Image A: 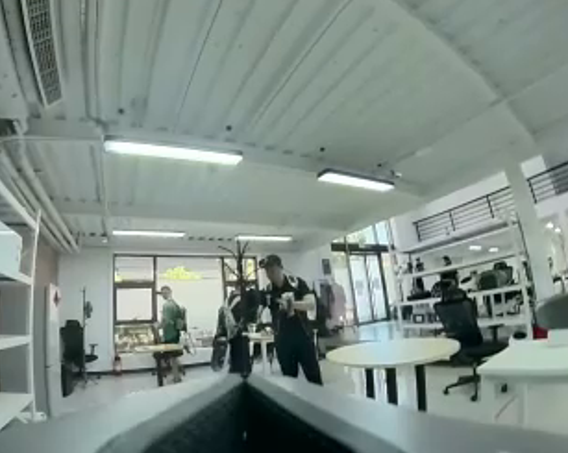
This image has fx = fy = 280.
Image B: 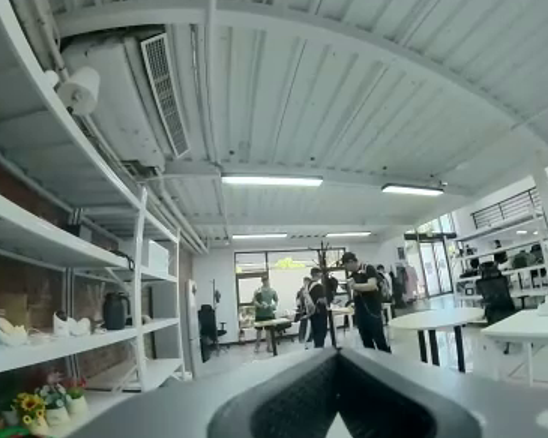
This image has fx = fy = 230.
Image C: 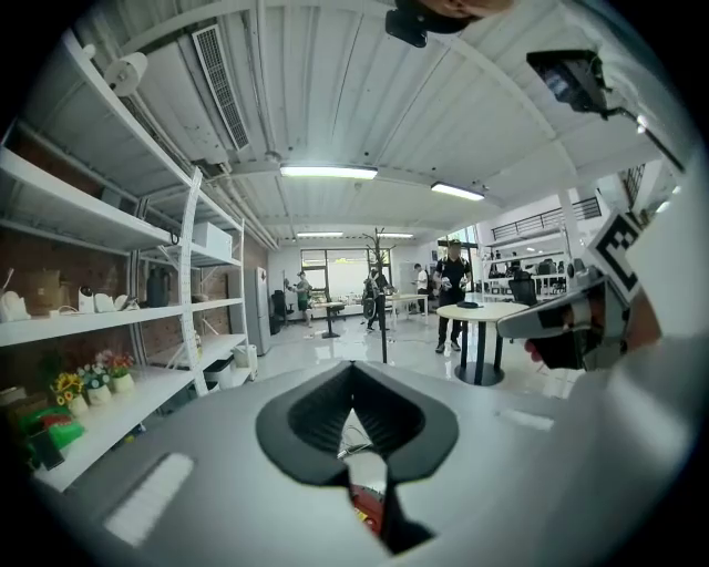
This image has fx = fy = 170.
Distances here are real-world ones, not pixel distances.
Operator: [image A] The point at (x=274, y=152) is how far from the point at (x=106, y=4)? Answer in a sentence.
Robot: The straight-line distance between the point at (x=106, y=4) and the point at (x=274, y=152) is 2.17 m.
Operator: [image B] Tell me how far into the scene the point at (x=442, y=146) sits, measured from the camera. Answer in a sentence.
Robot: As far as I can tell, the point at (x=442, y=146) is 2.41 m from the camera.
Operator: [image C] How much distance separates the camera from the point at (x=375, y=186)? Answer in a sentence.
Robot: From where the picture was taken, the point at (x=375, y=186) is about 2.76 m away.
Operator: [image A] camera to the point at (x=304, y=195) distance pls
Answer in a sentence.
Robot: The point at (x=304, y=195) has a depth from the camera of 4.35 m.
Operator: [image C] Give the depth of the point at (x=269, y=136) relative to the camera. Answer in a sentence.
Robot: The point at (x=269, y=136) lies at roughly 1.45 m from the camera.
